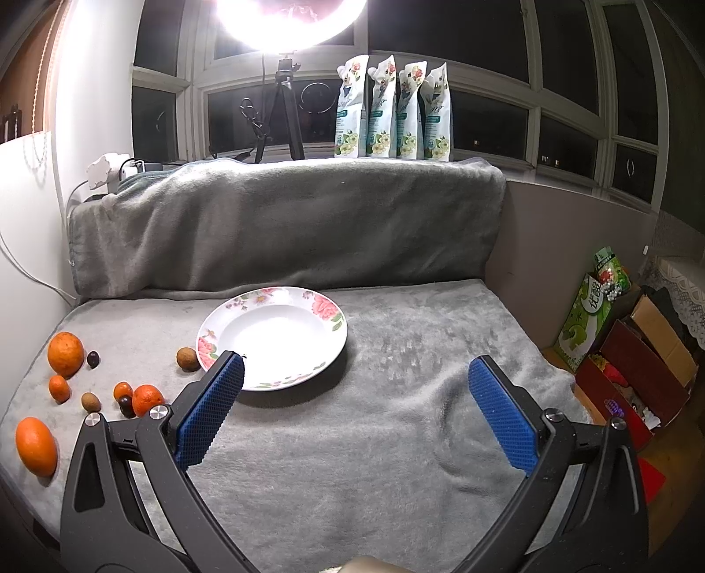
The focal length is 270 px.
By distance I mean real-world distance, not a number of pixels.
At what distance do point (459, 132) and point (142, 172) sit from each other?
1.221 metres

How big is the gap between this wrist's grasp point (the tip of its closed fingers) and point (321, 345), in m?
0.182

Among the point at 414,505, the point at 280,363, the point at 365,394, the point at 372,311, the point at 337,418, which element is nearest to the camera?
the point at 414,505

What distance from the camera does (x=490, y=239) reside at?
41.7 centimetres

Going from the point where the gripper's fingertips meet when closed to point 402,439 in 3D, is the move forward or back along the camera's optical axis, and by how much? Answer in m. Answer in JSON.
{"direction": "forward", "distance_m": 0.073}

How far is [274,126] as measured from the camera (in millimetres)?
394

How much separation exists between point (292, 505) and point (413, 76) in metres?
0.683

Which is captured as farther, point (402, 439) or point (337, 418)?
point (337, 418)

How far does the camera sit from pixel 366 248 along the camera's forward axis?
0.412m

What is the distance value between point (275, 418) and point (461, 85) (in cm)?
132.3

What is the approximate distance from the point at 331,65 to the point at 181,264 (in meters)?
0.962

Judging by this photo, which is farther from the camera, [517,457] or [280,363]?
[280,363]

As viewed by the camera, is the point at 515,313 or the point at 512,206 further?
the point at 515,313

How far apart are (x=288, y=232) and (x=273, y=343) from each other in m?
0.160

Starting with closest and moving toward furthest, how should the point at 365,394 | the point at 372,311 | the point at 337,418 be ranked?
the point at 337,418
the point at 365,394
the point at 372,311

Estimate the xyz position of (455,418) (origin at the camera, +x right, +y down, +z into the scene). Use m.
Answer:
(0.094, 0.130, 0.216)

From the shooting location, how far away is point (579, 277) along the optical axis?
507 millimetres

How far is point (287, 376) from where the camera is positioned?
254mm

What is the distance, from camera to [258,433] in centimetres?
20.7

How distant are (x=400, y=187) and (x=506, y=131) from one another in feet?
3.757

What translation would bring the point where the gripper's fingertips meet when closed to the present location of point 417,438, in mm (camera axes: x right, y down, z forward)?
(54, 103, 73)

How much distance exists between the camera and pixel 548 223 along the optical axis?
1.410 feet

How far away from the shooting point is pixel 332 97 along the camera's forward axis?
96.0 cm

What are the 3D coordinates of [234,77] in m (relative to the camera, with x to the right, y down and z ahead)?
(-0.492, -0.820, 0.804)

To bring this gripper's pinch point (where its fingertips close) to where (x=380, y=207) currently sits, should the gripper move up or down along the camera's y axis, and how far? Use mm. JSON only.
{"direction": "up", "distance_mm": 139}

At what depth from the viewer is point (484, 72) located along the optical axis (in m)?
0.871

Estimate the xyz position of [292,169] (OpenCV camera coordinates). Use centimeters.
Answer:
(-8.6, -15.1, 34.9)
